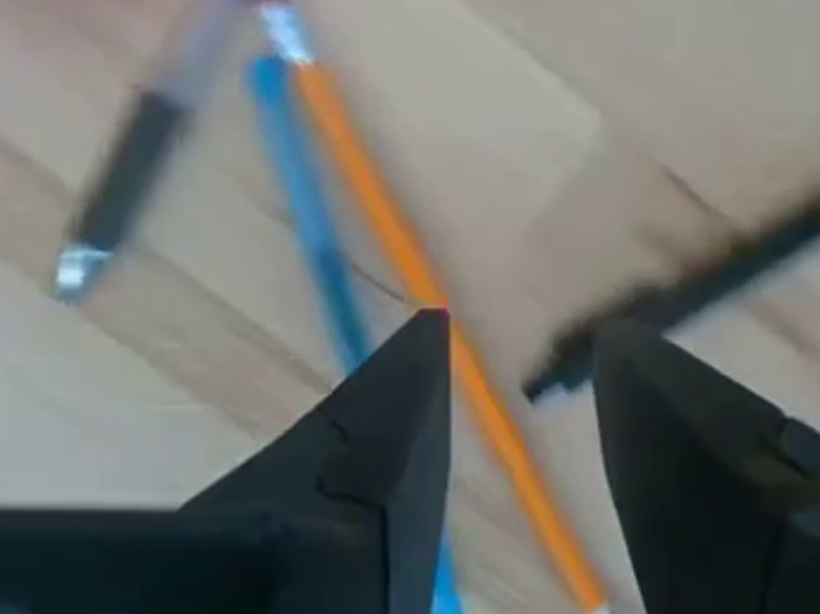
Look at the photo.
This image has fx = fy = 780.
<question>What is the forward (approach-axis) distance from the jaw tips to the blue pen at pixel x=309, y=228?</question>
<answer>8.2 centimeters</answer>
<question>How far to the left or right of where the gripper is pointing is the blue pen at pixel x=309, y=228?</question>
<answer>left by 4.4 centimeters</answer>
